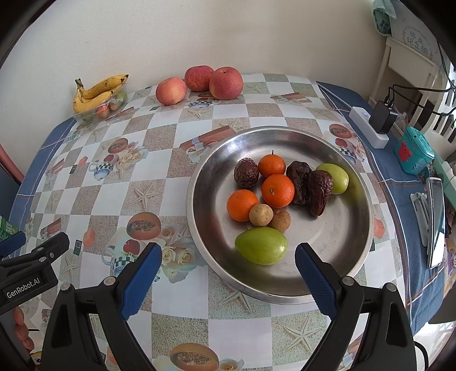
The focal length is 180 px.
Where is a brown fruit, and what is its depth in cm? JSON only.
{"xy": [260, 215], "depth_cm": 17.0}
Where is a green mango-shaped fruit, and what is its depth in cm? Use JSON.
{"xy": [262, 245], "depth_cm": 16.1}
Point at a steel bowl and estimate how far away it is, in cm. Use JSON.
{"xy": [341, 235], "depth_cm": 18.6}
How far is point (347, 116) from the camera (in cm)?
31.8
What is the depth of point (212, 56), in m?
0.375
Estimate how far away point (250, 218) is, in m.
0.178
